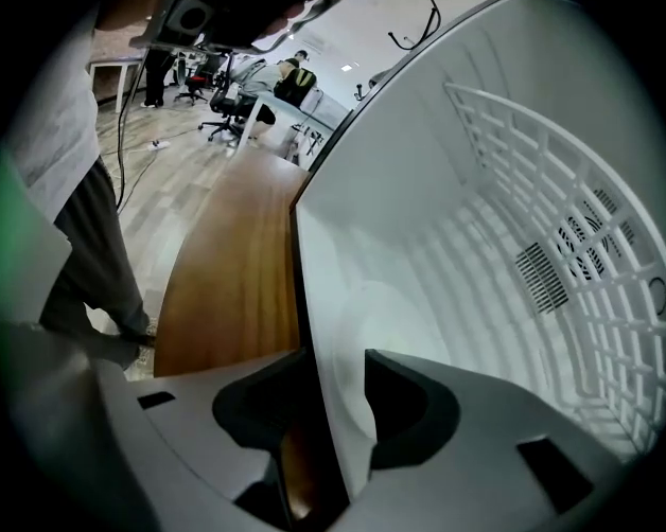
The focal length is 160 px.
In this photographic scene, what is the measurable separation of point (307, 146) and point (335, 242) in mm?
2491

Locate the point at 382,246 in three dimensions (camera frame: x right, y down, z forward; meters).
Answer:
(0.080, -0.032, 0.254)

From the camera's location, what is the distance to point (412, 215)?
228 millimetres

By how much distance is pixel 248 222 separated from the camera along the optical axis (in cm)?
20.0

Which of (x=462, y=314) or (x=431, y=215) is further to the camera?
(x=431, y=215)

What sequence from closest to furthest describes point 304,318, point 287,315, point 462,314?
point 304,318 → point 287,315 → point 462,314

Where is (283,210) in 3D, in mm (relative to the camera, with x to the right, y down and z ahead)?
(-83, -93, 255)

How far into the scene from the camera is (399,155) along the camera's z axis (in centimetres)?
15.2

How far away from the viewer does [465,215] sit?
21.4cm

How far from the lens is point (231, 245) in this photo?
0.168 metres

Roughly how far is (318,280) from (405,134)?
0.582 feet

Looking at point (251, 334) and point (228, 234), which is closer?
point (251, 334)

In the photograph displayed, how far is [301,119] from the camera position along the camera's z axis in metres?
1.857

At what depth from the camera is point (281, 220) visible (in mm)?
238

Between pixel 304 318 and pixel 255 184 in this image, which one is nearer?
pixel 304 318

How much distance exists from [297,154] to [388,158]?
8.016 ft

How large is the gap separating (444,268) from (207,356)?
12.67 inches

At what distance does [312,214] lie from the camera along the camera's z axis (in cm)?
19.3

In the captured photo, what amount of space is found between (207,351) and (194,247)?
4.17 inches

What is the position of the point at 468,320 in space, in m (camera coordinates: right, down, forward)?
(0.200, 0.081, 0.189)

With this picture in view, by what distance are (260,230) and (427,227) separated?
269mm

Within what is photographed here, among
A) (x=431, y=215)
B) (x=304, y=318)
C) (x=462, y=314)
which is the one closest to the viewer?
(x=304, y=318)

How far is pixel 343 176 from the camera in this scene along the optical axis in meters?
0.167
